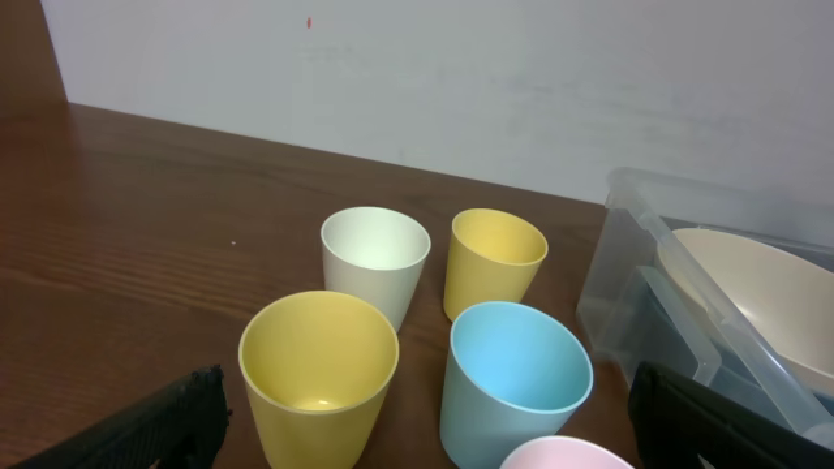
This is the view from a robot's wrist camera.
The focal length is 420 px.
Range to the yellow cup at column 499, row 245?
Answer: 35.8 centimeters
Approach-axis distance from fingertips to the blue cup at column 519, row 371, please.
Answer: 13.4 centimeters
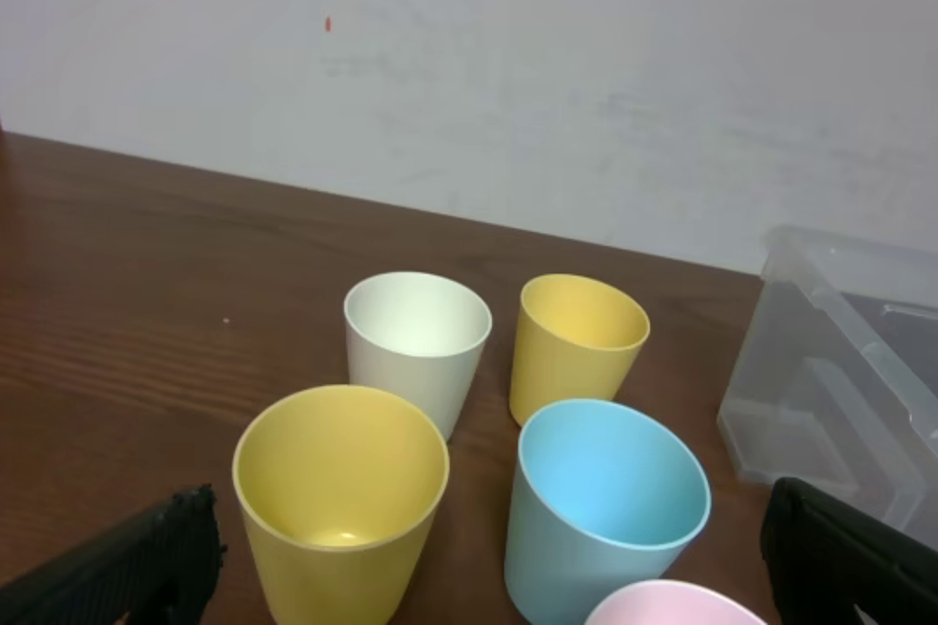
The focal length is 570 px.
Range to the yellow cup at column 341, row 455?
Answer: 24.9 centimeters
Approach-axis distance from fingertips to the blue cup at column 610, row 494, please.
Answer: 13.5 centimeters
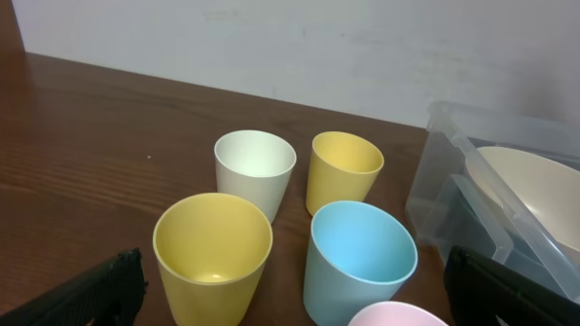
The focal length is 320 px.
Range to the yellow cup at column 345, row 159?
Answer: 36.5 centimeters
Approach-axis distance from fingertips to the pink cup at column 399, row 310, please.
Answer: 5.5 centimeters
